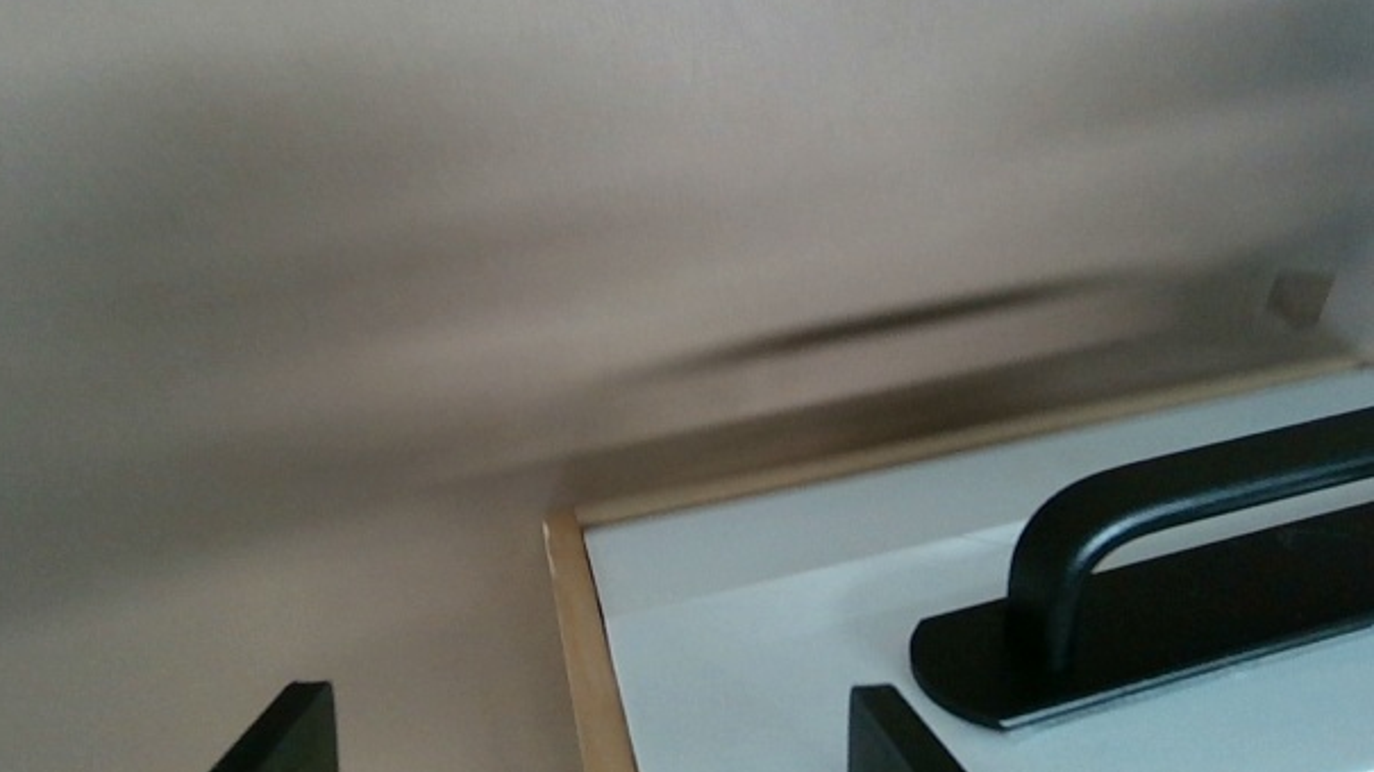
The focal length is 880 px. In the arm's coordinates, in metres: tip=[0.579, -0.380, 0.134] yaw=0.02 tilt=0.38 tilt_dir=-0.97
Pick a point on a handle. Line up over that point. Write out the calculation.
Handle: pixel (1159, 557)
Spot straight below the gripper: (530, 389)
Gap right in the picture ≈ 0.165 m
Gap up in the picture ≈ -0.029 m
Picture right, in the arm's axes = (cos(yaw), sin(yaw)) = (cos(0.02), sin(0.02)) = (1.000, 0.020)
Picture up, in the arm's axes = (-sin(yaw), cos(yaw)) = (-0.020, 1.000)
Move = gap right * picture right + gap up * picture up = 0.165 * (1.000, 0.020) + (-0.029) * (-0.020, 1.000) = (0.166, -0.026) m
Target = tip + move = (0.579, -0.380) + (0.166, -0.026) = (0.745, -0.406) m
Distance to move = sqrt(0.166^2 + (-0.026)^2) = 0.168 m
Already lined up (within 0.02 m)? 0.168 >= 0.02, so no
